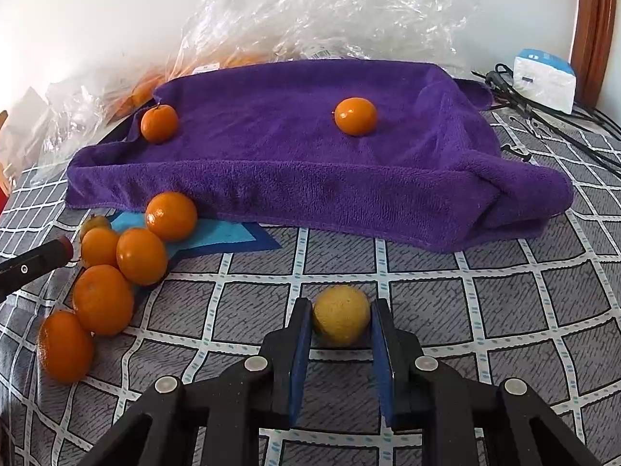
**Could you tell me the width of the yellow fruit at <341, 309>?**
Roughly 2.3cm

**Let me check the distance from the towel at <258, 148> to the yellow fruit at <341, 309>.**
Roughly 16.5cm

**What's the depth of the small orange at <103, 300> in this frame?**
Roughly 11.2cm

